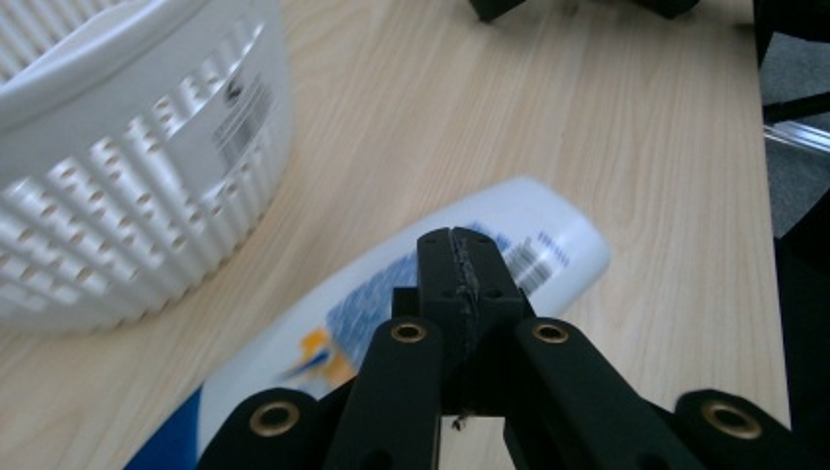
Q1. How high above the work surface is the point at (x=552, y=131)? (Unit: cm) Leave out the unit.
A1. 0.0

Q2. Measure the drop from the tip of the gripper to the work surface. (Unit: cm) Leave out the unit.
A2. 5.7

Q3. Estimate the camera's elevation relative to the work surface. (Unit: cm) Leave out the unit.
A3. 15.7

